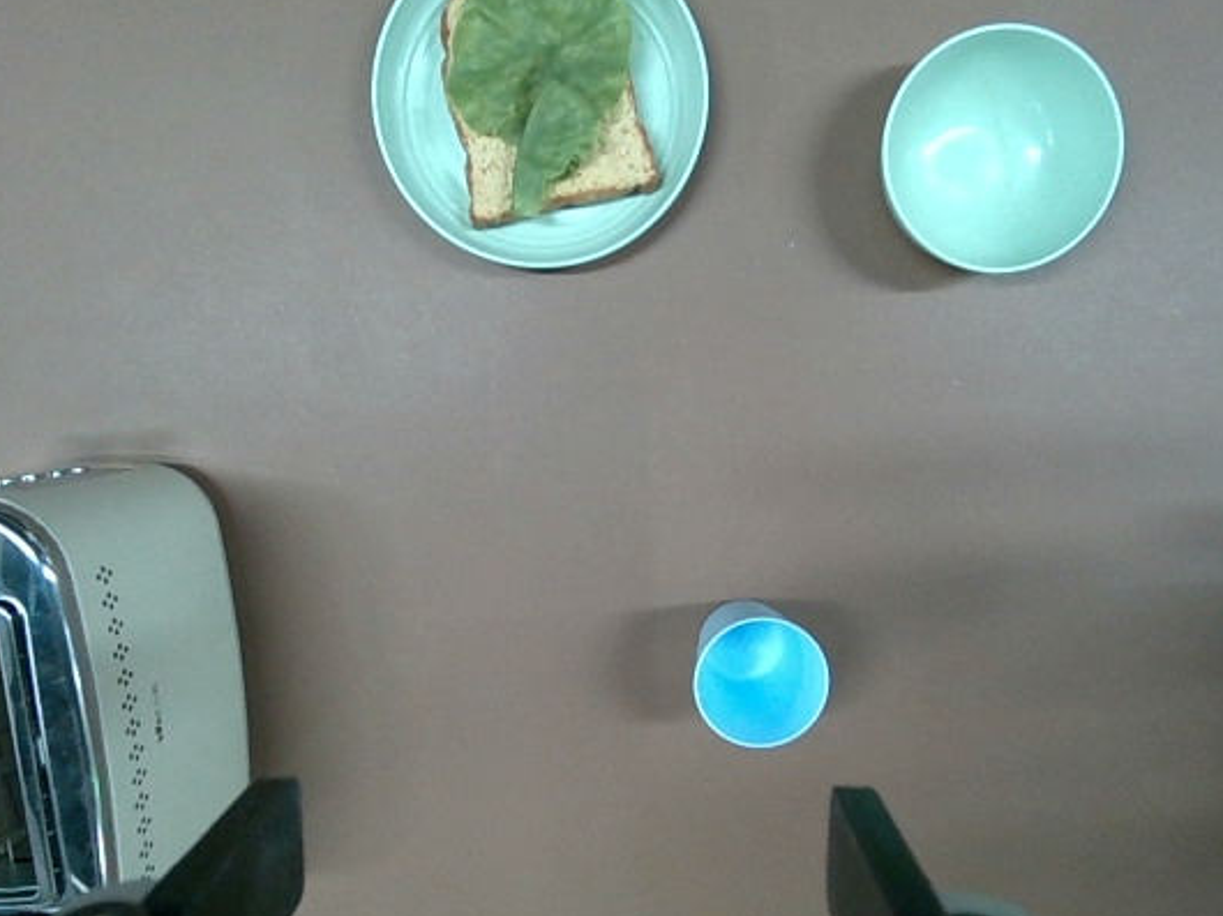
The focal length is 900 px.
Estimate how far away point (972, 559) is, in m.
0.583
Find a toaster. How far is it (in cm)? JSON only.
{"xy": [58, 649], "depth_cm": 41.1}
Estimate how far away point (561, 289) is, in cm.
56.3
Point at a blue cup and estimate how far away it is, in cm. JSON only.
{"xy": [762, 677], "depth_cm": 58.8}
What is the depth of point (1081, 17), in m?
0.540
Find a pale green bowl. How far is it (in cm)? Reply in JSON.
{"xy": [1002, 130], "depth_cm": 53.4}
